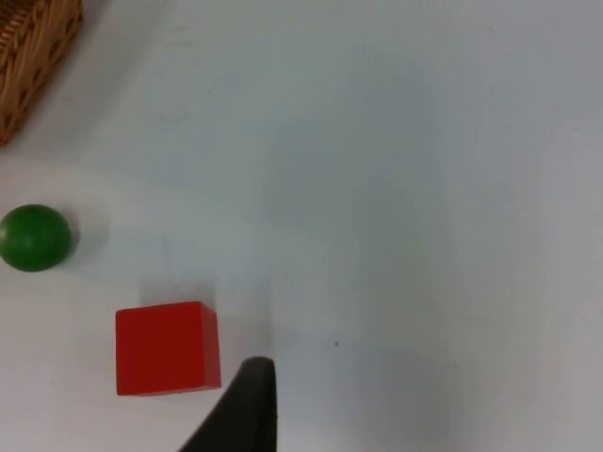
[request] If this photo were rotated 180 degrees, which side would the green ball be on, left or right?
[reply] Right.
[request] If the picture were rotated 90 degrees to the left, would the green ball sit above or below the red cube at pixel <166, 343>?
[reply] Below.
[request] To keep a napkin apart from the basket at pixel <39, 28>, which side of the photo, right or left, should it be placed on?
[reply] Right.
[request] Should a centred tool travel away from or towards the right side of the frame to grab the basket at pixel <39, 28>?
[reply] Away from.
